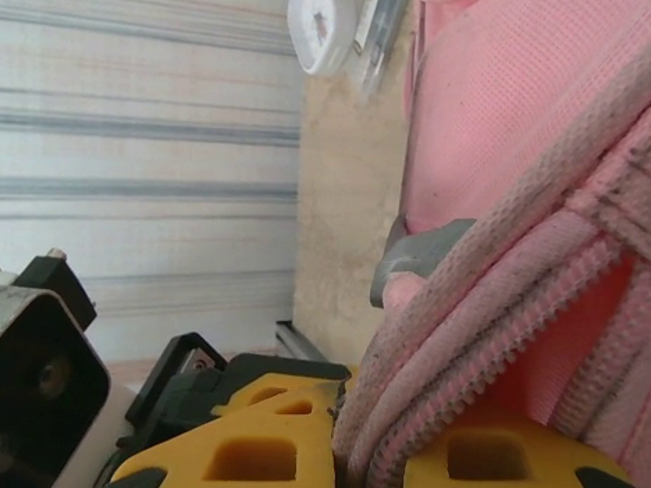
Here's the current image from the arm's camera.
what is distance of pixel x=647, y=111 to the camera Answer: 58 mm or so.
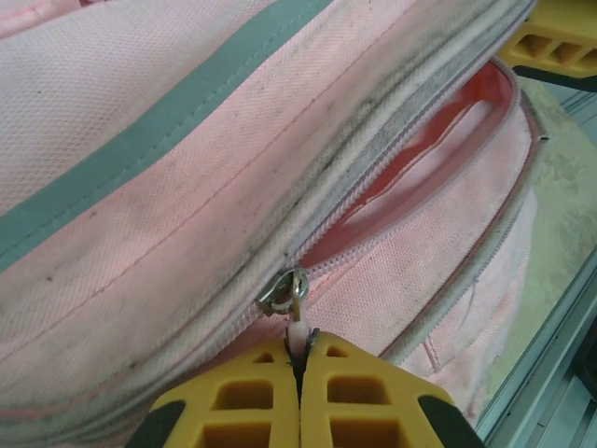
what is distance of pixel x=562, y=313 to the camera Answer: 343 mm or so.
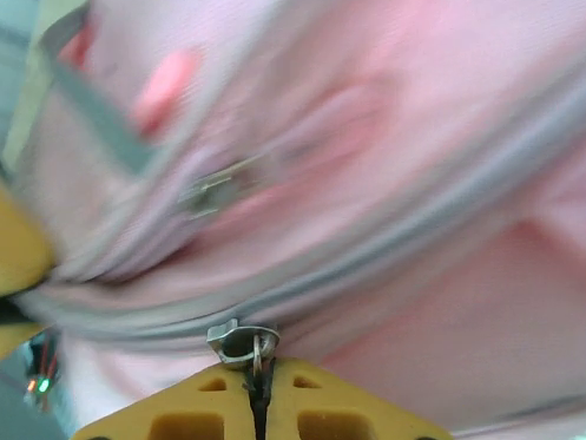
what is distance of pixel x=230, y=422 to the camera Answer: 67 mm or so.
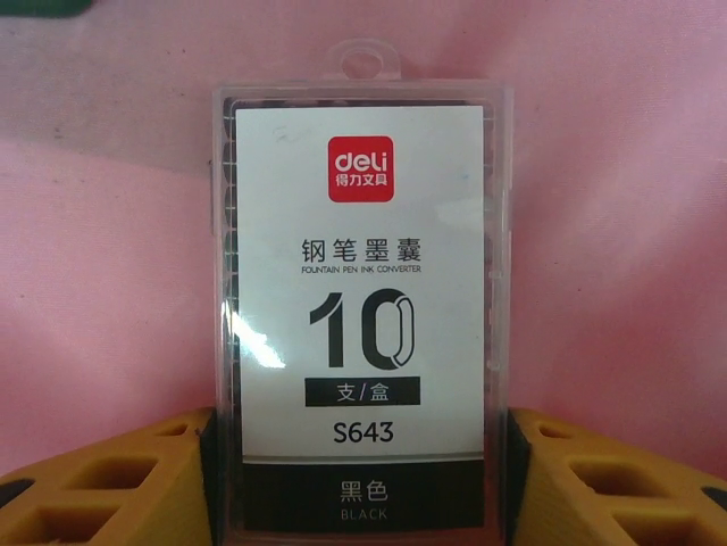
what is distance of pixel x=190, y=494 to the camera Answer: 73 mm or so.
